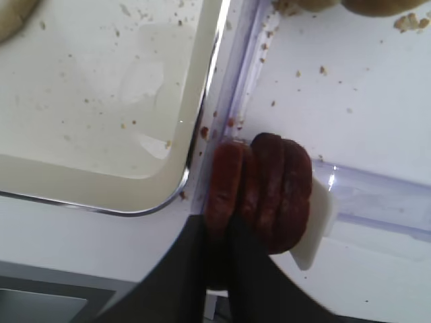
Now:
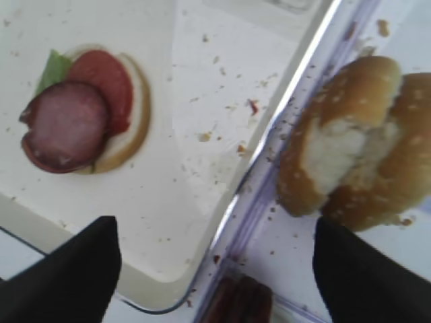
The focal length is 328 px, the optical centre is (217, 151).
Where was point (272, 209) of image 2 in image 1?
[263, 46]
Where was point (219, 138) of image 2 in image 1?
out of view
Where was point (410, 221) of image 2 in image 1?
[426, 20]
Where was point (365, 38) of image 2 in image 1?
out of view
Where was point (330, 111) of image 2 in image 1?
out of view
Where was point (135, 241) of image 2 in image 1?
[88, 138]
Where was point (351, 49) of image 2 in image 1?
out of view
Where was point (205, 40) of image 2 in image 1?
out of view
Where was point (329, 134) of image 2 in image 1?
out of view
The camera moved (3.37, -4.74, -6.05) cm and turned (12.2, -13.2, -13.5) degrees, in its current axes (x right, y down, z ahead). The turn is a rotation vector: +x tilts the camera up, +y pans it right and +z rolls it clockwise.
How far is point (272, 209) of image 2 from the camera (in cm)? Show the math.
In image 1: (263, 46)
Lens distortion: small
Corrected for the turn = (263, 46) rotated by (-12.2, 13.2, 13.5) degrees = (356, 137)
Disparity in x = 356 - 272 = 84 px
Pixels from centre = 356 - 217 = 139 px
Depth = (focal length × move right - pixels from centre × move ahead) / disparity = (328 × 3.37 - 139 × (-6.05)) / 84 = (1105.36 - (-840.95)) / 84 = 1946.31 / 84 = 23.2 cm
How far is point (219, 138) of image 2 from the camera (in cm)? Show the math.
In image 1: out of view, so can't triangulate
Depth by eye ≈ 23.1 cm
